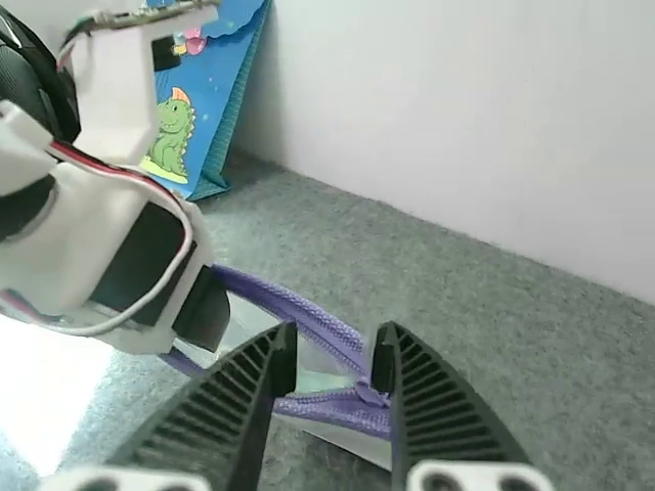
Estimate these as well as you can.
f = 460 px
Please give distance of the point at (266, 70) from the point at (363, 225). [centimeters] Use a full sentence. The vector from the point at (266, 70) to the point at (363, 225) has a length of 26.0 centimeters.
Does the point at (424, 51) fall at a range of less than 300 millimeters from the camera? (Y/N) N
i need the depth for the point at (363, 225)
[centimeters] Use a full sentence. The depth of the point at (363, 225) is 52.6 centimeters.
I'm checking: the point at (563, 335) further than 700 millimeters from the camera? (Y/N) N
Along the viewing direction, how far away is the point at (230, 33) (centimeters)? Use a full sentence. In camera coordinates, the point at (230, 33) has a depth of 57.4 centimeters.
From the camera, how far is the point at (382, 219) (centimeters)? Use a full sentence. The point at (382, 219) is at a depth of 53.5 centimeters.
